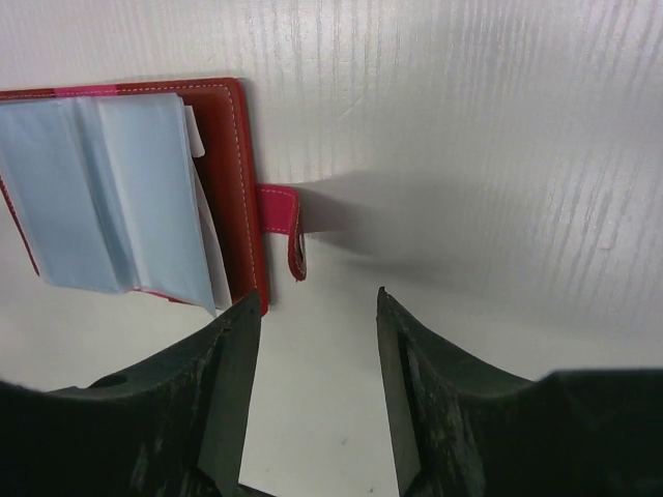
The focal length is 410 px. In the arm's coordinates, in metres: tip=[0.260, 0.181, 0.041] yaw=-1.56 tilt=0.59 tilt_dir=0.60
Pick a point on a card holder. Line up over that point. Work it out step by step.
Card holder: pixel (240, 202)
Spot straight below the gripper: (343, 273)
Offset right in the image ~ -0.043 m
Offset up in the image ~ 0.029 m
Image right, in the arm's axes = (cos(yaw), sin(yaw)) = (cos(-1.56), sin(-1.56)) = (0.011, -1.000)
Image up, in the arm's axes = (-sin(yaw), cos(yaw)) = (1.000, 0.011)
Move = offset right * image right + offset up * image up = -0.043 * (0.011, -1.000) + 0.029 * (1.000, 0.011) = (0.029, 0.043) m
Target = tip + move = (0.260, 0.181) + (0.029, 0.043) = (0.289, 0.224) m
Length of the move = sqrt(0.029**2 + 0.043**2) = 0.052 m
Lined up already (within 0.02 m)? 0.052 >= 0.02, so no
